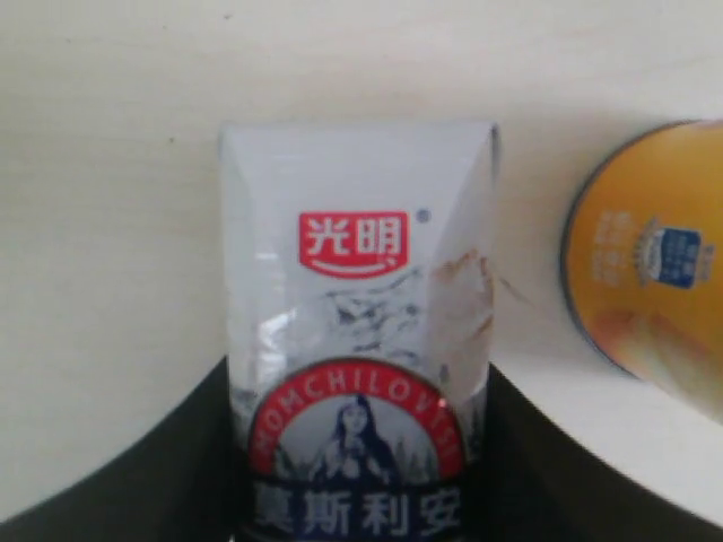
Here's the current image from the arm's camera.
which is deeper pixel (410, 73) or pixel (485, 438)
Pixel (410, 73).

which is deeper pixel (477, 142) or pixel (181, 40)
Pixel (181, 40).

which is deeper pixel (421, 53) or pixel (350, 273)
Pixel (421, 53).

